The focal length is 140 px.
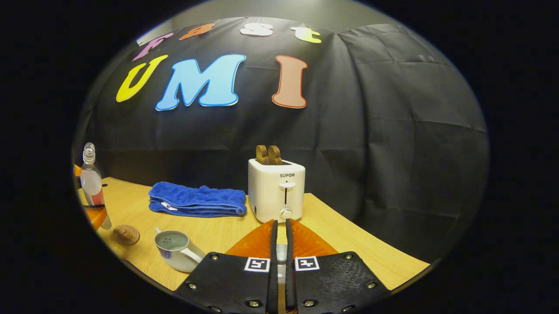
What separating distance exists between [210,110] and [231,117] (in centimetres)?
8.8

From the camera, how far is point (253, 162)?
40.9cm

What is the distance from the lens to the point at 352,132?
518 millimetres

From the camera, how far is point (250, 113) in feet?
1.615

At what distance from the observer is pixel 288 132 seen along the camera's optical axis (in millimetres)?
554

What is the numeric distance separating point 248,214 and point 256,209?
0.072 m

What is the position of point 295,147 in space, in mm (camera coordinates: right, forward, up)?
(60, 571, 61)

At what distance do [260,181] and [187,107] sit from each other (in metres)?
0.422

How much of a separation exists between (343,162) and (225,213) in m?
0.492

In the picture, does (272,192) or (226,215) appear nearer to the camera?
(272,192)

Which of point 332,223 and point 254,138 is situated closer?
point 332,223

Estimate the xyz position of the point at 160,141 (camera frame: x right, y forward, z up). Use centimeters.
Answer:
(-46.0, 38.8, 8.4)

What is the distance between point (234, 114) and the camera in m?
0.473

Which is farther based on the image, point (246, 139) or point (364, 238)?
point (246, 139)

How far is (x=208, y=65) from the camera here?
39.8 centimetres

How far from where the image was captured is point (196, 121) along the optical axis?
1.406 ft

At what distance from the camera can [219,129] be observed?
0.464 meters

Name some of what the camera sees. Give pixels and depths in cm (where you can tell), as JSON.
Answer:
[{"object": "white toaster", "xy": [276, 189], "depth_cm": 30.5}, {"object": "wooden table", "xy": [350, 248], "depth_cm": 19.7}, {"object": "teapot lid", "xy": [281, 255]}, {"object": "round brown coaster", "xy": [125, 234]}, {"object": "folded blue towel", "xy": [196, 200], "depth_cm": 34.1}, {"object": "bottle", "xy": [91, 183]}]
